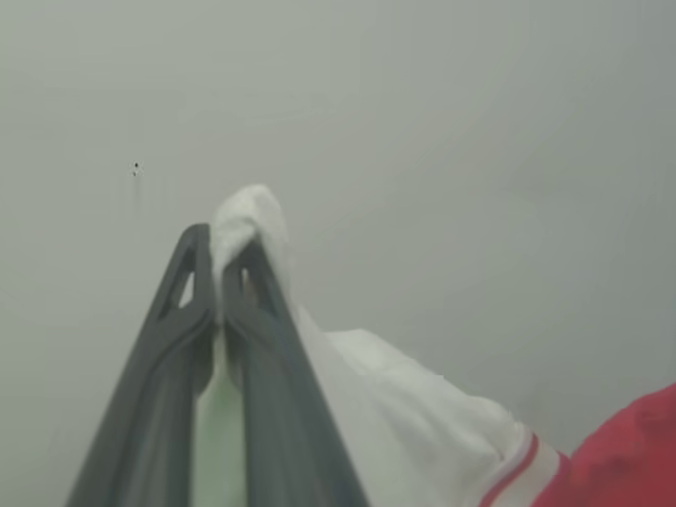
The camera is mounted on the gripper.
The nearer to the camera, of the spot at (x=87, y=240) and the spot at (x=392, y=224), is the spot at (x=87, y=240).
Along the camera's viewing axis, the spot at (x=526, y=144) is 74 cm out.
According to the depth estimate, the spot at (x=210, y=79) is 55 cm from the camera.
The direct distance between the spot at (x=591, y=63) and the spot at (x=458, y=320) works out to 41 cm.
